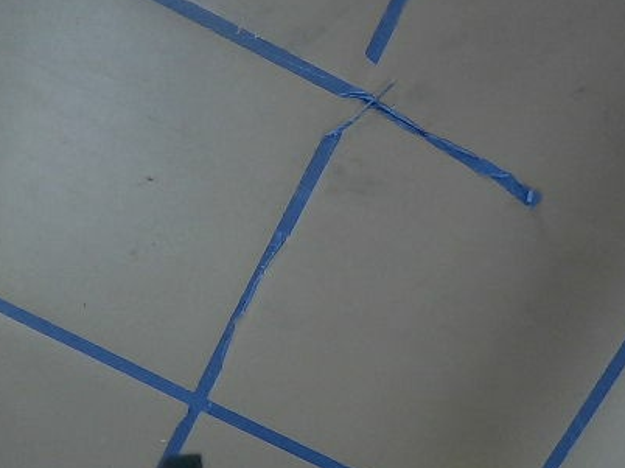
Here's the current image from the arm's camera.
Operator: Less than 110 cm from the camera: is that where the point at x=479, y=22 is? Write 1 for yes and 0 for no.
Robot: 1
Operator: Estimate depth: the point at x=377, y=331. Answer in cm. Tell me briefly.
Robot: It's 49.1 cm away.
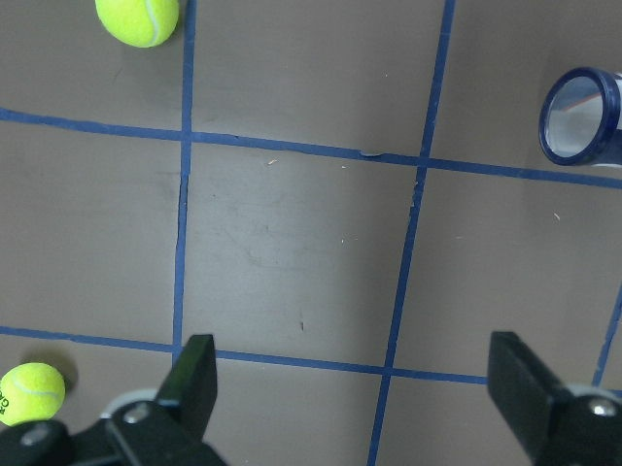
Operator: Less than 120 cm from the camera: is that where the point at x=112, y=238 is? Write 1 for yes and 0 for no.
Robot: 1
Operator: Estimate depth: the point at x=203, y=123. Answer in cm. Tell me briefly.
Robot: It's 45.4 cm away.
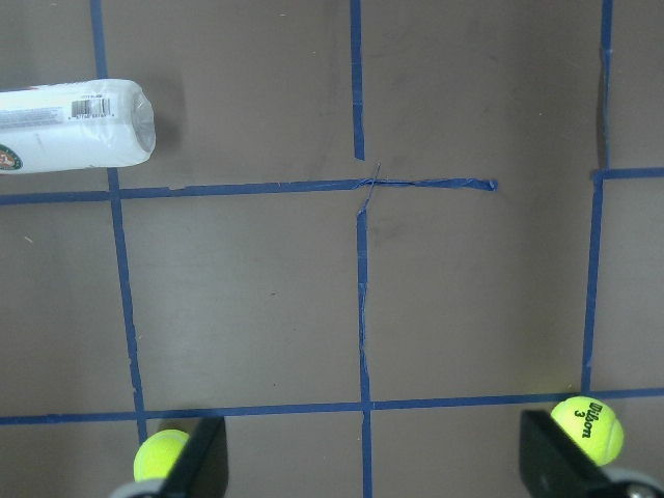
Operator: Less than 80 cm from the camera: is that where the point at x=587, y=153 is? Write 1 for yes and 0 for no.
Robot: 1
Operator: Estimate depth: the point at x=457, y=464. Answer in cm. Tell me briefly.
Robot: It's 54.1 cm away.
